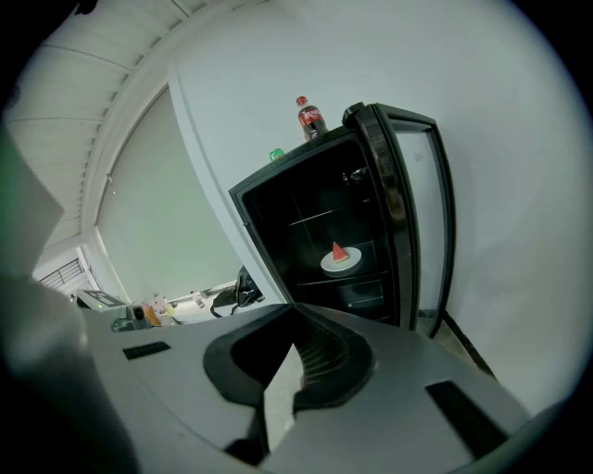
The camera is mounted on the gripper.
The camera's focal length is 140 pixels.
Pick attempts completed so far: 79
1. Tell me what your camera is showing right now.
I see a small black fridge with its door open and a red wedge-shaped item on a white plate inside, a bottle on top of it, and a cluttered surface off to the left.
2. the depth at the plate at column 330, row 264 (mm)?
538mm
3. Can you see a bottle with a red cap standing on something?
Yes, a bottle with a red cap is standing on top of the black fridge.
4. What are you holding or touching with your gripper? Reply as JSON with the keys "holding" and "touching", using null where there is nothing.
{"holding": null, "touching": null}
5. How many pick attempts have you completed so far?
I have completed 79 pick attempts so far.
